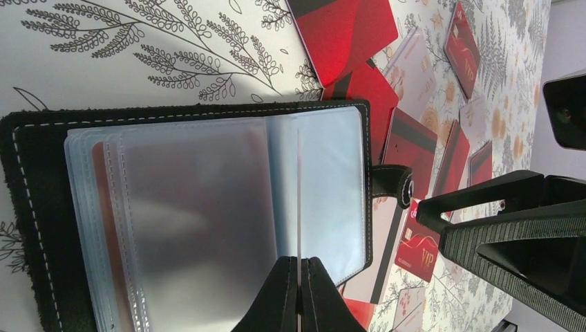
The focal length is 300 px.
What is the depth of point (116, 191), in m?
0.09
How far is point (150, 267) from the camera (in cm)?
9.4
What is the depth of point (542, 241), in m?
0.17
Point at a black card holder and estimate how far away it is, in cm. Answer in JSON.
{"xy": [33, 131], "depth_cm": 7.5}
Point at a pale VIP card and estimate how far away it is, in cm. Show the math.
Location: (410, 75)
Endpoints: (401, 44), (420, 120)
Size in the image = sqrt((420 - 401)**2 + (120 - 44)**2) = 78 px
Physical size ~ 6.2 cm
Distance = focal length * physical size / size in the image = 300 * 6.2 / 78 = 23.8 cm
